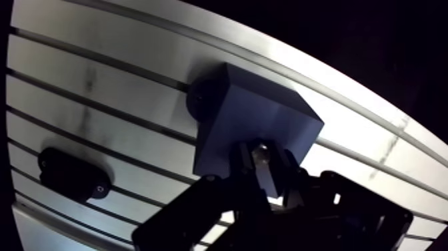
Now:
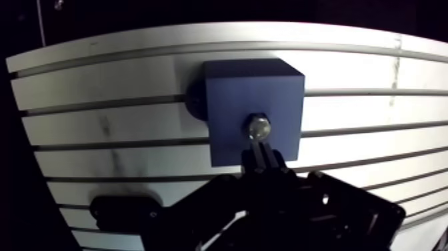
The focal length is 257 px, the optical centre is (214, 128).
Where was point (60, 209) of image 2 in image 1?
[8, 143]
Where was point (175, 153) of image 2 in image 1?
[148, 138]
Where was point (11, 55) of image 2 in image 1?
out of view
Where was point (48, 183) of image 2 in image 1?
[7, 112]
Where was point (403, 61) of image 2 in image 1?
[400, 142]
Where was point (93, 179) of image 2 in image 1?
[54, 129]
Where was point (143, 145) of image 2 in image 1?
[120, 116]
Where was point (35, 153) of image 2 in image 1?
[7, 76]
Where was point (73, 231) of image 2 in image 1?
[12, 171]
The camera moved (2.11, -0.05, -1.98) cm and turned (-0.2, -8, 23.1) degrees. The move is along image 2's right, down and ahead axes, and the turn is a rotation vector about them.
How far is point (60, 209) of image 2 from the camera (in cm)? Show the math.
In image 1: (8, 143)
Lens distortion: too large to triangulate
Depth by eye ≈ 32.5 cm
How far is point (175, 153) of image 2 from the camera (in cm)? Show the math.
In image 1: (148, 138)
Lens distortion: small
Without the rotation = (148, 138) rotated by (0.2, 8, -23.1) degrees = (193, 154)
Shift in x = 193 − 175 = 18 px
Pixels from centre = 193 − 214 = -21 px
Depth = (focal length × move right − pixels from centre × move ahead) ÷ shift = (257 × 2.11 − (-21) × (-1.98)) ÷ 18 = (542.27 − 41.58) ÷ 18 = 500.69 ÷ 18 = 27.8 cm
